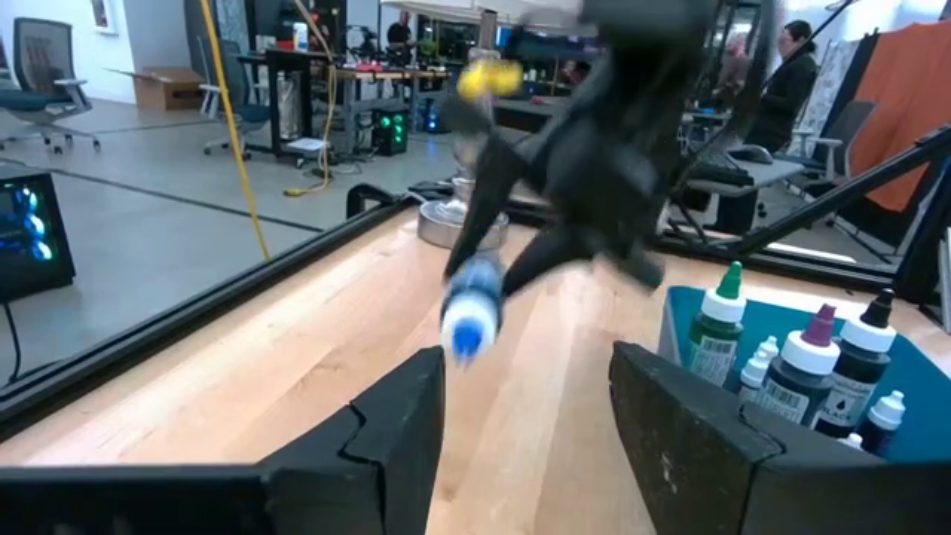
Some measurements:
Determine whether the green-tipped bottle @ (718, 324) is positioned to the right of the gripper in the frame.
yes
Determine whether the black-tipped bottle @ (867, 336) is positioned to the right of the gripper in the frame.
yes
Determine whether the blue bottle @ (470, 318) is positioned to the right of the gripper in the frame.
no
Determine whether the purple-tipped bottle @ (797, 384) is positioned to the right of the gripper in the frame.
yes
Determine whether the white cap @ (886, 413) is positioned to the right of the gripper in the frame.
yes
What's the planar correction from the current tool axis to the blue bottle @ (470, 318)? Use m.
left by 0.015m, down by 0.046m
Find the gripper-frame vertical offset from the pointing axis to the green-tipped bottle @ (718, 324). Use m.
down by 0.090m
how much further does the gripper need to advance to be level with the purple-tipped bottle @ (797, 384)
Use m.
0.151m
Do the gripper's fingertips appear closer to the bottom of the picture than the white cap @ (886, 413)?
no
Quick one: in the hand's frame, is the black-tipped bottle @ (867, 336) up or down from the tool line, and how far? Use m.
down by 0.089m
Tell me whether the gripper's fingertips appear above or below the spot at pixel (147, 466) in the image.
above
